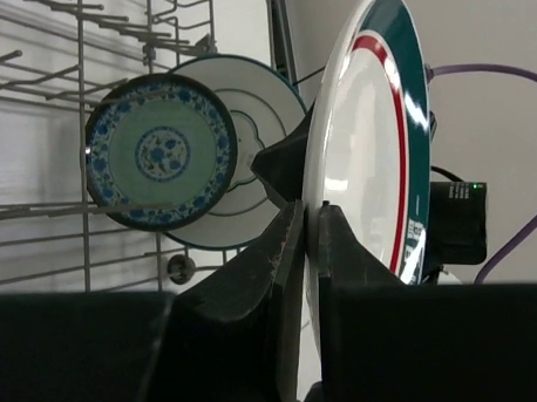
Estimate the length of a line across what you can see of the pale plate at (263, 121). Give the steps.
Actual size ~ 19.2 cm
Edges: (232, 247), (242, 56)
Size in pixels = sqrt((242 - 232)**2 + (247 - 56)**2) = 191 px
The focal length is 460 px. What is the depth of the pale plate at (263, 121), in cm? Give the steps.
Depth = focal length * actual size / size in pixels = 460 * 19.2 / 191 = 46.2 cm
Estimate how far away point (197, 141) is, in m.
0.44
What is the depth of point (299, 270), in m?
0.11
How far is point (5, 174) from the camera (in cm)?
38.8
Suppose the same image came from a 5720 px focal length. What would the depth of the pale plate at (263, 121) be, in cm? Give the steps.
Depth = focal length * actual size / size in pixels = 5720 * 19.2 / 191 = 575.0 cm
